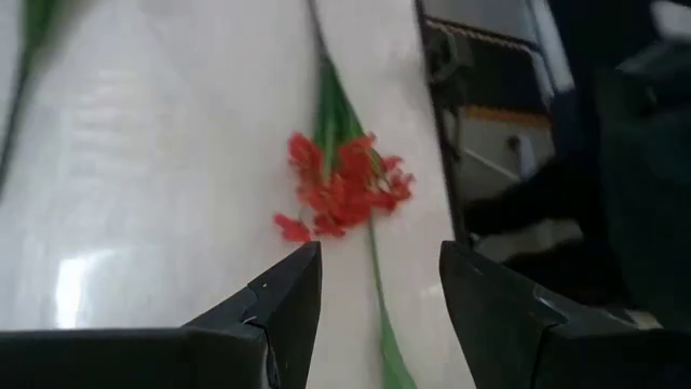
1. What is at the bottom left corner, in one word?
Gripper
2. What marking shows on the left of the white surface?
It has a bright, glossy streak of reflected light.
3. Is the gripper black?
Yes, it is.
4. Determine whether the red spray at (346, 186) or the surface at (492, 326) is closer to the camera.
surface at (492, 326)
